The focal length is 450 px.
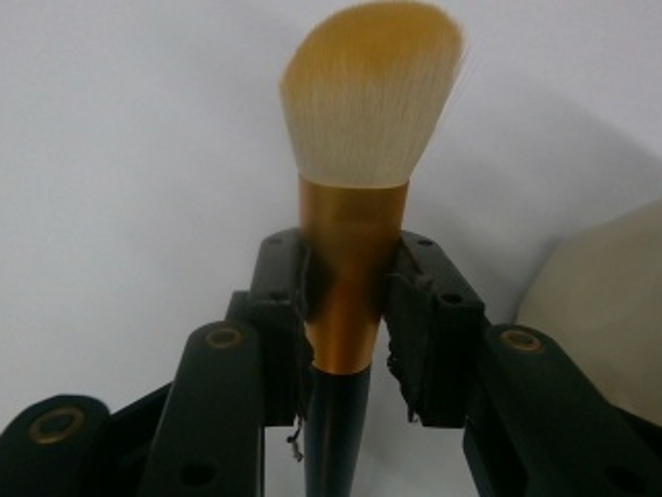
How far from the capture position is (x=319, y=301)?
9.8cm

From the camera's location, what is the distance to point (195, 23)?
0.202 m

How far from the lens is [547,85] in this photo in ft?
0.685

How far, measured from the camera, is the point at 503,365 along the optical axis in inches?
2.63

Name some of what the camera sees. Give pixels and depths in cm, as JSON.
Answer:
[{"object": "brush", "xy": [356, 257], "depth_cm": 9.1}]

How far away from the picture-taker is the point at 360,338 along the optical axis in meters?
0.102

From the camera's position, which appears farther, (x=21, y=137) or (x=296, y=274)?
(x=21, y=137)

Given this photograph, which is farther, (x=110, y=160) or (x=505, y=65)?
(x=505, y=65)

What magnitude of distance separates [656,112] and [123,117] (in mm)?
238

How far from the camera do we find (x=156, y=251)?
18.1cm

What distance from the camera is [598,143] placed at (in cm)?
20.5

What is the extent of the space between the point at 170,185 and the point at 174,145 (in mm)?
18

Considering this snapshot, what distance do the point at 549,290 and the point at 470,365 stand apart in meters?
0.110

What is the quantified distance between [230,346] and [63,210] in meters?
0.152

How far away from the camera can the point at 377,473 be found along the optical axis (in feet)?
0.560

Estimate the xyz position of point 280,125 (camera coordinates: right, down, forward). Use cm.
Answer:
(-2.2, -5.4, 19.5)

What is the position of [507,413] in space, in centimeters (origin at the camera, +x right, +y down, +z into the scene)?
(2.4, 2.2, 6.2)

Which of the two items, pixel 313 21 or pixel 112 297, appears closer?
pixel 112 297
